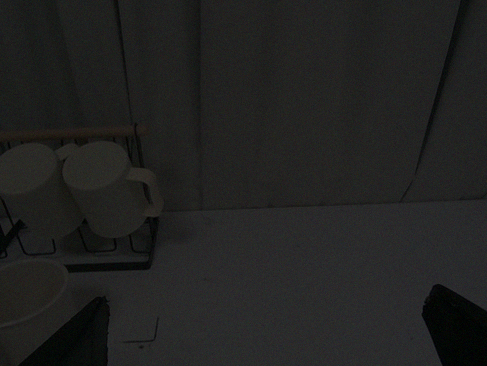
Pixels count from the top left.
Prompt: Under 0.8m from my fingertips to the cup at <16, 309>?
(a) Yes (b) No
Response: (a) Yes

